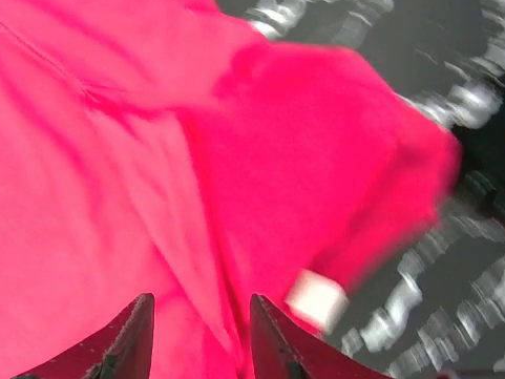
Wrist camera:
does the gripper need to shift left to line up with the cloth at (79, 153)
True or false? true
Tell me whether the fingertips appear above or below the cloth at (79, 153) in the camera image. below
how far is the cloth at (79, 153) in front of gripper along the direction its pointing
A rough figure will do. ~5 inches
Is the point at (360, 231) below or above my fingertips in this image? above
